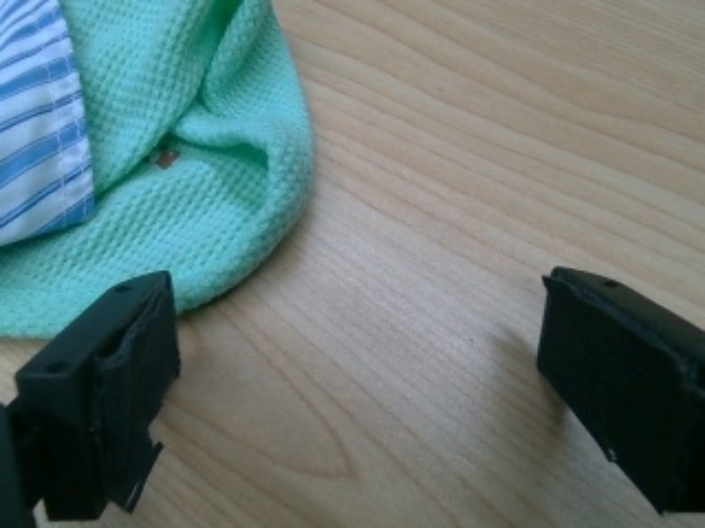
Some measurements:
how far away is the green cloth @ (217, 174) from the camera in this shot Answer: The camera is 0.120 metres from the green cloth @ (217, 174).
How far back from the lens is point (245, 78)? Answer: Approximately 0.133 metres.
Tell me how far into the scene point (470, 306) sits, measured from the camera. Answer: I'd estimate 0.113 metres.
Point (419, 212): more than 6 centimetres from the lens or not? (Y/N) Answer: Y
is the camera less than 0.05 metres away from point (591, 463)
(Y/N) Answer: N
